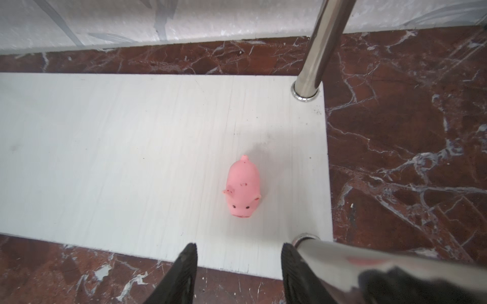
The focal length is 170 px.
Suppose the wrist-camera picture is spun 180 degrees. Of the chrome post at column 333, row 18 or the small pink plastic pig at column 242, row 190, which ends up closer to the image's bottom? the chrome post
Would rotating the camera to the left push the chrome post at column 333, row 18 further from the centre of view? yes
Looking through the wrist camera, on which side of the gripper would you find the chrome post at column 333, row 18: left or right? right
